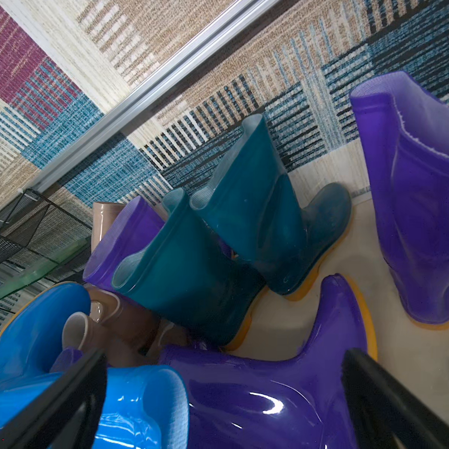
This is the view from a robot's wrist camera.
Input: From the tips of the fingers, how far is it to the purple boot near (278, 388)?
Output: 0.248 metres
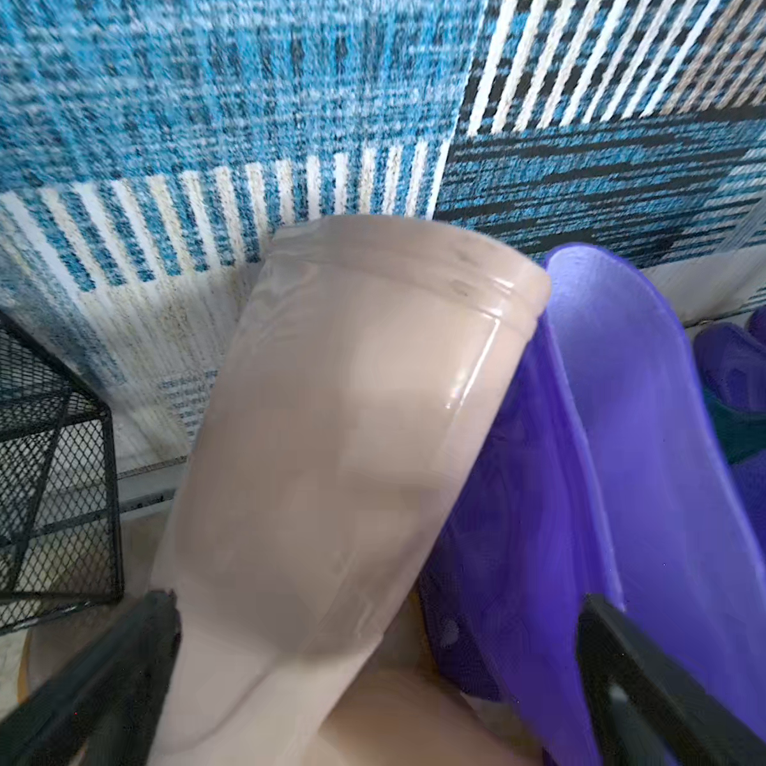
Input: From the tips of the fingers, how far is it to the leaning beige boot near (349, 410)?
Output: 0.049 metres
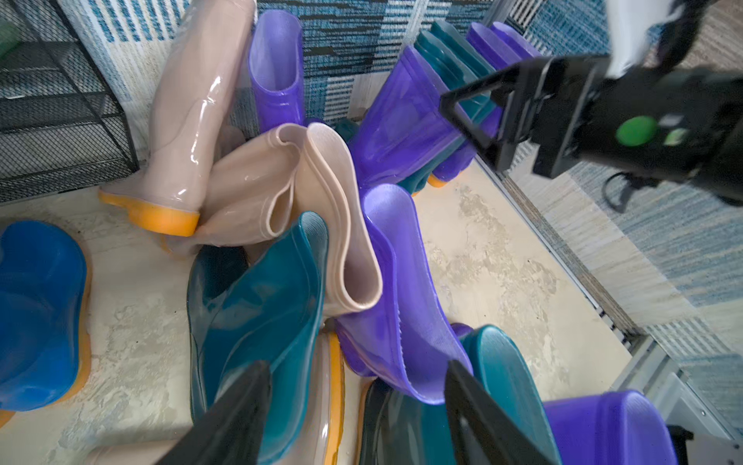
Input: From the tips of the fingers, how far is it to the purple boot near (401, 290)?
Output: 0.111 metres
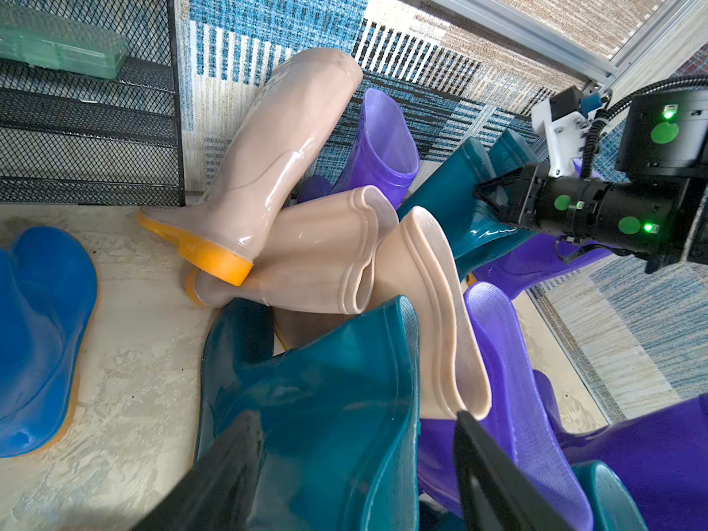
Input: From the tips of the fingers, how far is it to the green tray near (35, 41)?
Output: 0.312 metres
